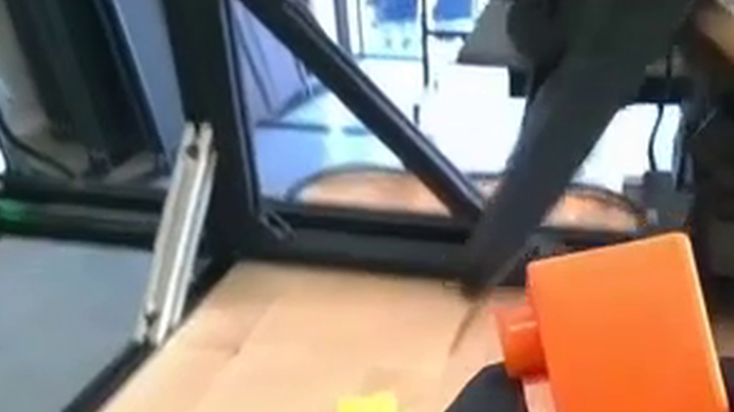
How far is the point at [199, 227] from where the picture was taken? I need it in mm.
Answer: It's about 601 millimeters away.
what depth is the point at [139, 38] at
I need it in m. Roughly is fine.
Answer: Estimated at 2.82 meters.
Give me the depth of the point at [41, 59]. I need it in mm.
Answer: Roughly 2809 millimeters.
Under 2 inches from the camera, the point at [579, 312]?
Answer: nope
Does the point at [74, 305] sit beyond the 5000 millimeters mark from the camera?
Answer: nope
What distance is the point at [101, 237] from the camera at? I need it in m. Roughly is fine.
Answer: It's roughly 0.69 meters from the lens.
